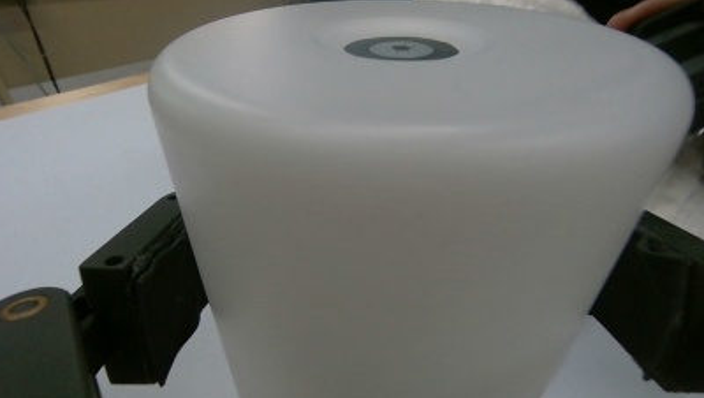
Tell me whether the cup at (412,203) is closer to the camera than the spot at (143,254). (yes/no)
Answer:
yes
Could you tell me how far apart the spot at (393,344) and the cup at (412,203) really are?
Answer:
about 2 centimeters
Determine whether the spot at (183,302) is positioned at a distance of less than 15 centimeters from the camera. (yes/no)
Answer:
yes
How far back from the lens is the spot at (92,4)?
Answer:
about 124 centimeters
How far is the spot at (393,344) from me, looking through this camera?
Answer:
about 6 centimeters
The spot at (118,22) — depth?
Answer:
about 131 centimeters
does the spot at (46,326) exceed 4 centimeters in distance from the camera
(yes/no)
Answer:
yes
